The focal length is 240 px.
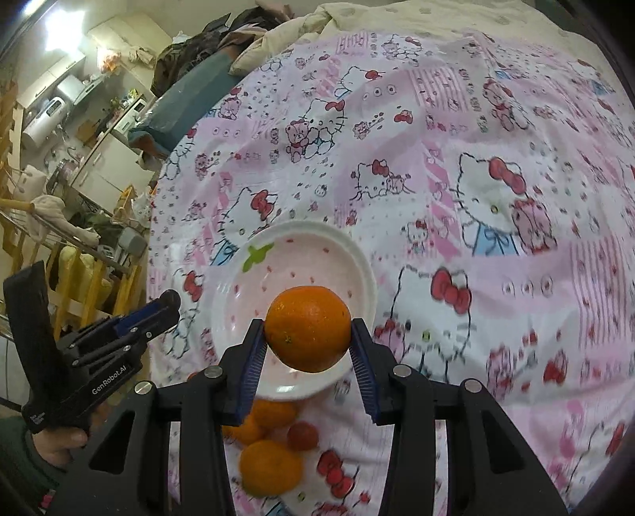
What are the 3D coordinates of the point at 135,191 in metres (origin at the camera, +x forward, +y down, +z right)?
(1.713, -0.647, -1.529)

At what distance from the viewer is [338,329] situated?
104 mm

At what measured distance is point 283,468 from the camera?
166 millimetres

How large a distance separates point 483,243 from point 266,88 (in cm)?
52.4

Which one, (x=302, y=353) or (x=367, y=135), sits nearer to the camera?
(x=302, y=353)

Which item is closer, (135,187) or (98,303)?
(98,303)

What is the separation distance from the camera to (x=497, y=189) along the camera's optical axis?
0.20 m

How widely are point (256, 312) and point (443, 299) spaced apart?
0.21m

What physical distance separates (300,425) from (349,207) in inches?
9.70

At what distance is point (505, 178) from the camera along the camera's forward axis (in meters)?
0.19

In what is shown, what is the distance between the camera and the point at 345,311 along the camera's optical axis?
11.1 centimetres

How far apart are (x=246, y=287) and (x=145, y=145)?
37.9 cm

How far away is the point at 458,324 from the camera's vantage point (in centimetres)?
17.7

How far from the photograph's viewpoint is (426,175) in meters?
0.26

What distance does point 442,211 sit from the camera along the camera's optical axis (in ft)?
0.75

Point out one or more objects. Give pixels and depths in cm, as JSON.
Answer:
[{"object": "orange", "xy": [308, 328], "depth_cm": 10.0}]

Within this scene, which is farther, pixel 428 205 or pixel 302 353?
pixel 428 205

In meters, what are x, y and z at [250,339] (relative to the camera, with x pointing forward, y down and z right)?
(0.096, 0.031, -0.024)
